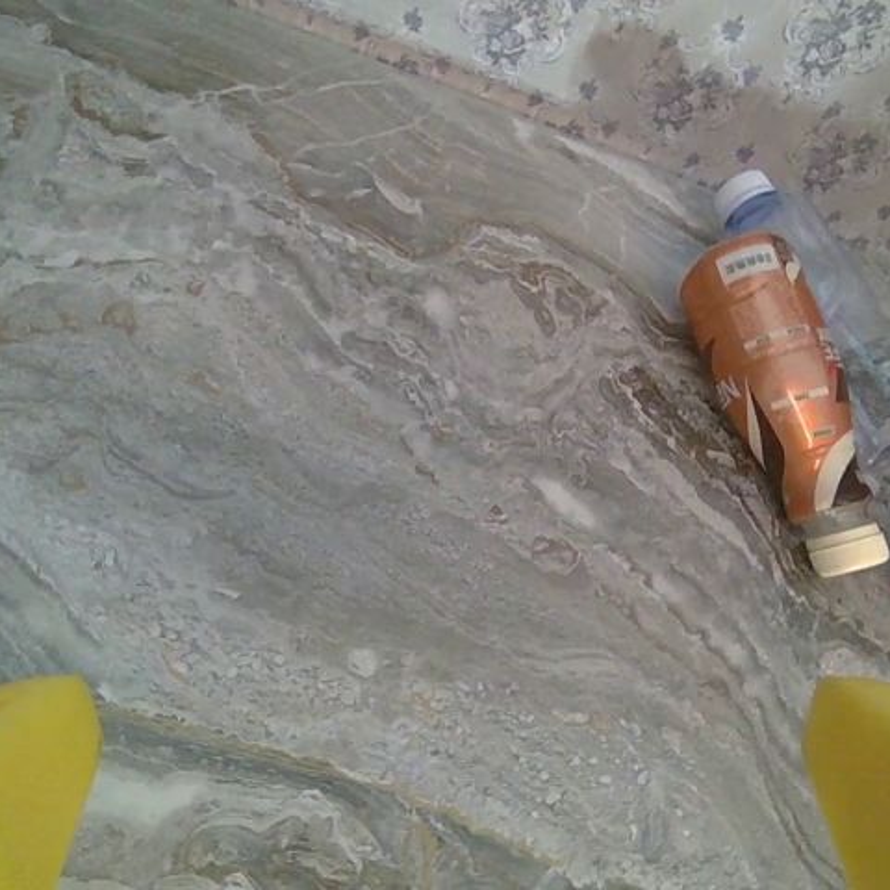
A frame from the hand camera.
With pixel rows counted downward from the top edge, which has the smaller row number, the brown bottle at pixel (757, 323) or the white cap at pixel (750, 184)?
the white cap

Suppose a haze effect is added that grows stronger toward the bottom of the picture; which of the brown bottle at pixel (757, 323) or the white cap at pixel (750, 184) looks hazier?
the brown bottle

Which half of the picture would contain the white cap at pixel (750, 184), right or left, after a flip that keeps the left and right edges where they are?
right

